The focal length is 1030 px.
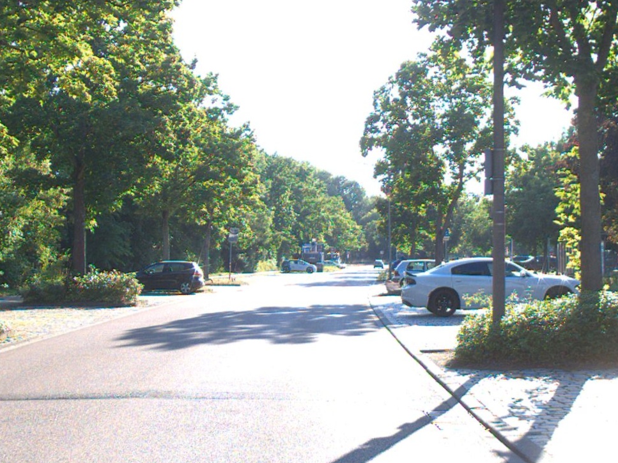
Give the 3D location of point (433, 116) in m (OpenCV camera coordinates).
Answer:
(5.69, -4.98, 47.38)

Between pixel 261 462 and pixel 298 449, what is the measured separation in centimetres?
76

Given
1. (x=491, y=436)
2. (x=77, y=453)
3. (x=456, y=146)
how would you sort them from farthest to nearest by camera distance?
(x=456, y=146) → (x=491, y=436) → (x=77, y=453)

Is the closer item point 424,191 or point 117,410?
point 117,410

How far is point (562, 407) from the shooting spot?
11045mm

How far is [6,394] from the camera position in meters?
12.3

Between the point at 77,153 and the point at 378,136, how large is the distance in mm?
13358

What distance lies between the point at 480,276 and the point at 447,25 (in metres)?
11.9

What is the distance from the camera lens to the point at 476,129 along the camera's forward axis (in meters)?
42.7

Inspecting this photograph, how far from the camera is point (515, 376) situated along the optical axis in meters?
13.7

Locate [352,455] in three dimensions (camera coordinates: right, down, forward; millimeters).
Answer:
(359, 1774, 8553)

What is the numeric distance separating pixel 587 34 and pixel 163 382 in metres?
8.22

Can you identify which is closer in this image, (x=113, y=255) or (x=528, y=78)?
(x=528, y=78)

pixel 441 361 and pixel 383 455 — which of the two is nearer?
pixel 383 455

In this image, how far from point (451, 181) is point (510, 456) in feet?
120

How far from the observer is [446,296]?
27843 mm

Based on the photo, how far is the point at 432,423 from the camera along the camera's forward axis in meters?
10.4

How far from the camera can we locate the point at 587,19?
16020mm

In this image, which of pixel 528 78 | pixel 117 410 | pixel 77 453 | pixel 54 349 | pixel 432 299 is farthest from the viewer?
pixel 432 299

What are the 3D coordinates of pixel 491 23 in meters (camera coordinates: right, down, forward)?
(2.87, -3.13, 16.47)

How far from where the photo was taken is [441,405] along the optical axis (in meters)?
11.8

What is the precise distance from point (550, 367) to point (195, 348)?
663cm

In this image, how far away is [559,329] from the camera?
15183 millimetres
